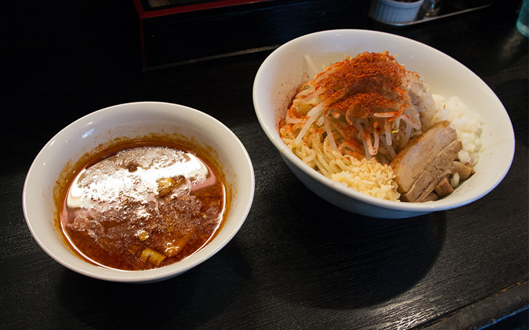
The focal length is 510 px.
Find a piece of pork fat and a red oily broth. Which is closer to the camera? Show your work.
Piece of pork fat: pixel (426, 162), depth ≈ 39.6 cm
Red oily broth: pixel (142, 204), depth ≈ 35.4 cm
Depths: 35.4 < 39.6
Answer: red oily broth
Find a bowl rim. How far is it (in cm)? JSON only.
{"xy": [339, 185], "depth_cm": 34.7}
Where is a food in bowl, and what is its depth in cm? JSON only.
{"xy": [379, 130], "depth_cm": 41.0}
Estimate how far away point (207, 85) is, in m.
0.509
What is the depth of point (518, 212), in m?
0.426
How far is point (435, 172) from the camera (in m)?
0.393
